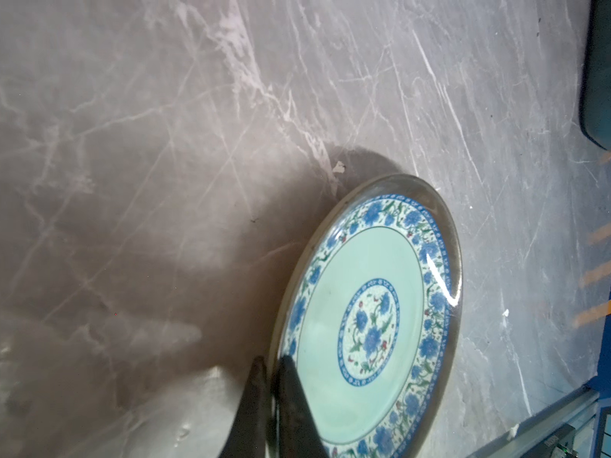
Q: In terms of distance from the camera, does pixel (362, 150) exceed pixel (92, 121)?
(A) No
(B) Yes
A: B
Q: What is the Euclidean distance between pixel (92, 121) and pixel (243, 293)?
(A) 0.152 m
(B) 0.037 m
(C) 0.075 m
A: C
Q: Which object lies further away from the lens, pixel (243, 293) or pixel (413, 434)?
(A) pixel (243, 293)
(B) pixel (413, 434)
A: B
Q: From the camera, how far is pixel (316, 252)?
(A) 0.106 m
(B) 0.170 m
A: A
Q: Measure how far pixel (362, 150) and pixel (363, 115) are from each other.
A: 0.016 m
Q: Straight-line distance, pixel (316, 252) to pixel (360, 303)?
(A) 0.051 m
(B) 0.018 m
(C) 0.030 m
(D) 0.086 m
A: A
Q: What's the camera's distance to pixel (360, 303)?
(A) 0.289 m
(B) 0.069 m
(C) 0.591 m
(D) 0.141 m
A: D
